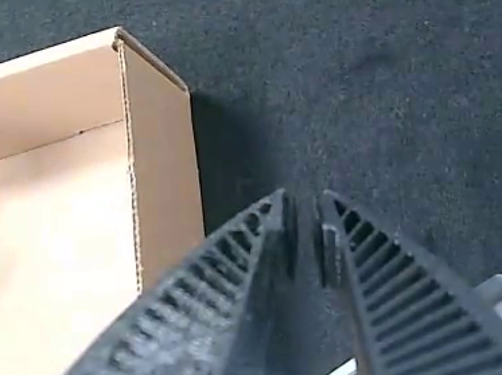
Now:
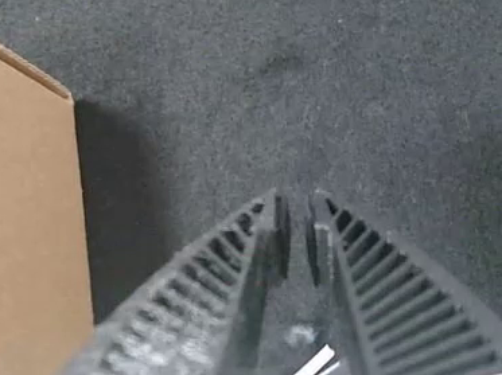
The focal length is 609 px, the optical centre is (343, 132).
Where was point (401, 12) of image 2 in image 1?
[483, 14]
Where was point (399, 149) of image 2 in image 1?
[481, 137]
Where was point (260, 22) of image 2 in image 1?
[352, 24]
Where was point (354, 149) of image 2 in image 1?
[440, 137]
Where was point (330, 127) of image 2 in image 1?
[418, 116]
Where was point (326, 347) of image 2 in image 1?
hidden
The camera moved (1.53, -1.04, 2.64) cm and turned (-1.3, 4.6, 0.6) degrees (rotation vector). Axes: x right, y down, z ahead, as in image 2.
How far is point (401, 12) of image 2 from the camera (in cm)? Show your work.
Same point in image 1: (483, 14)
Lens distortion: small
Corrected for the turn = (483, 14) rotated by (1.3, -4.6, -0.6) degrees = (432, 0)
Shift in x = 432 − 401 = 31 px
Pixels from centre = 432 − 343 = 89 px
Depth = (focal length × move right − pixels from centre × move ahead) / shift = (609 × 1.53 − 89 × 2.64) / 31 = (931.77 − 234.96) / 31 = 696.81 / 31 = 22.5 cm
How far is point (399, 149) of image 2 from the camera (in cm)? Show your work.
Same point in image 1: (481, 137)
Lens distortion: small
Corrected for the turn = (481, 137) rotated by (1.3, -4.6, -0.6) degrees = (430, 122)
Shift in x = 430 − 399 = 31 px
Pixels from centre = 430 − 343 = 87 px
Depth = (focal length × move right − pixels from centre × move ahead) / shift = (609 × 1.53 − 87 × 2.64) / 31 = (931.77 − 229.68) / 31 = 702.09 / 31 = 22.6 cm
